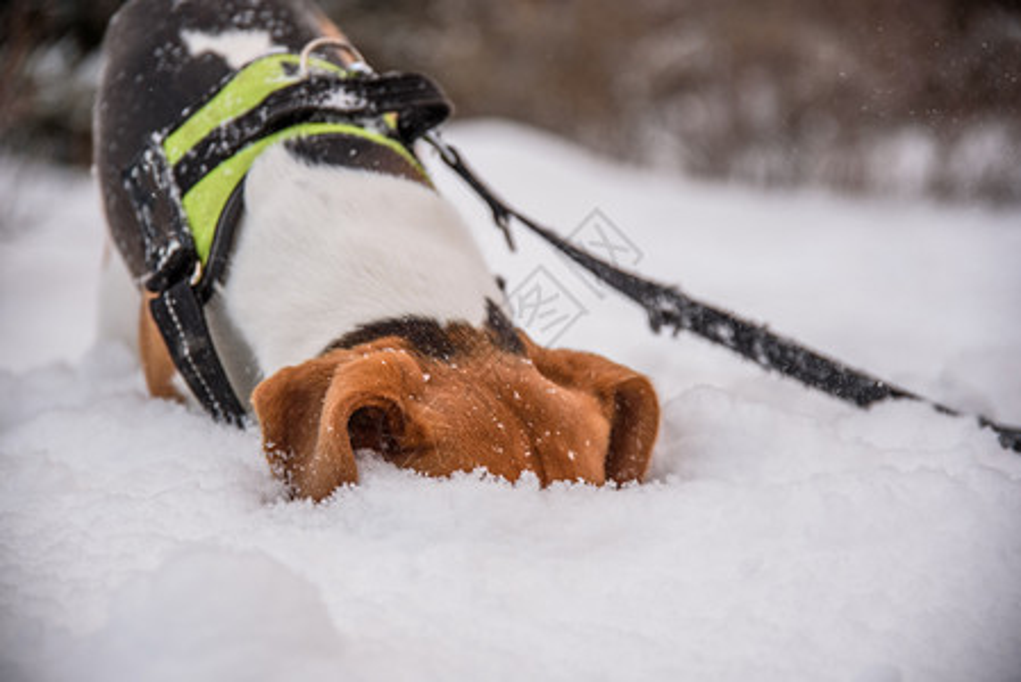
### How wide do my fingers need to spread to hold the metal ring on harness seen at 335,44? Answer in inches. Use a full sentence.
Width-wise, the metal ring on harness seen at 335,44 comes in at 1.5in.

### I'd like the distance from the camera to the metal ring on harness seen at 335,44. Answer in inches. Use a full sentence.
The distance between the lens and the metal ring on harness seen at 335,44 is 28.2in.

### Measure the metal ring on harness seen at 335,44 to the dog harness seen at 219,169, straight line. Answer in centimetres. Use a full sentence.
Taking depth into account, the metal ring on harness seen at 335,44 and the dog harness seen at 219,169 are 14.3cm apart.

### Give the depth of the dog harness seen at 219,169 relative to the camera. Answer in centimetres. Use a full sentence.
Seen from the camera, the dog harness seen at 219,169 lies at a depth of 62.2cm.

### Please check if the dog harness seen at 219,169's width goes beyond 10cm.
yes

